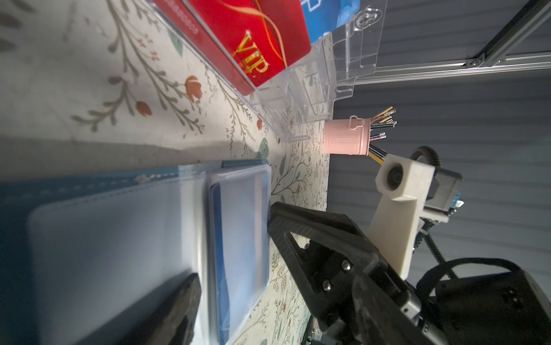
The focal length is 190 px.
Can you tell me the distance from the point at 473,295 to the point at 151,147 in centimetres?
23.7

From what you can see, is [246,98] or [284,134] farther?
[284,134]

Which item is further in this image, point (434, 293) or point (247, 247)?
point (434, 293)

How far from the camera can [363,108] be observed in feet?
2.404

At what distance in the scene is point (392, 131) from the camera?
693 mm

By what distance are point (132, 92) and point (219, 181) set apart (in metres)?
0.048

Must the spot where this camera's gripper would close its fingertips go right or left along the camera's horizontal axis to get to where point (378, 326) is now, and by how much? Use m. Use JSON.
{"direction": "right", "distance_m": 0.039}

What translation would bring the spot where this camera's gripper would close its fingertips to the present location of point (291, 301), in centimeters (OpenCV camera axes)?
(2.7, 15.2, 23.3)

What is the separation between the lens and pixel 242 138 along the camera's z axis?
0.148 metres

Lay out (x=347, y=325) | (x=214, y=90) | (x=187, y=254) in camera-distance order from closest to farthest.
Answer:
(x=187, y=254), (x=214, y=90), (x=347, y=325)

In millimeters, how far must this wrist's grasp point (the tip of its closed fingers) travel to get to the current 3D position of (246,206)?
42

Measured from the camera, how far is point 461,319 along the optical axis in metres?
0.148

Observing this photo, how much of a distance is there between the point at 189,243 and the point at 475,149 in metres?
0.849

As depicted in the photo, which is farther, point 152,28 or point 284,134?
point 284,134

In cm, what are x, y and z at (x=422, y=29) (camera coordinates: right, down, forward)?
(39.6, -36.1, 52.2)

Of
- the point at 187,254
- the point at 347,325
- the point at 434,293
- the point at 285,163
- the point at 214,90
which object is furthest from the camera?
the point at 285,163

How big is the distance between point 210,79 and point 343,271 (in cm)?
15.4

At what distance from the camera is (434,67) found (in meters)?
0.643

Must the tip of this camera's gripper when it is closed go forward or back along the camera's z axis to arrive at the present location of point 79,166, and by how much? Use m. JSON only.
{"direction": "back", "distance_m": 0.033}

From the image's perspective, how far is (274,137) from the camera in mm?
208

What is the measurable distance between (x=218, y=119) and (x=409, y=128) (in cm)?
75.6

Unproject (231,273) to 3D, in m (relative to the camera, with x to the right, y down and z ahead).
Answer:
(-0.025, 0.053, 0.110)

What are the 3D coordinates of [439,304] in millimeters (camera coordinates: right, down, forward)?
(137, 103, 162)

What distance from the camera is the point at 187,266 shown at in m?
0.087

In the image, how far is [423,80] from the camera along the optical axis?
0.669 m

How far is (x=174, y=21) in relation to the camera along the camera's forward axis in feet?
0.277

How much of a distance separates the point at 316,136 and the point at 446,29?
0.463 meters
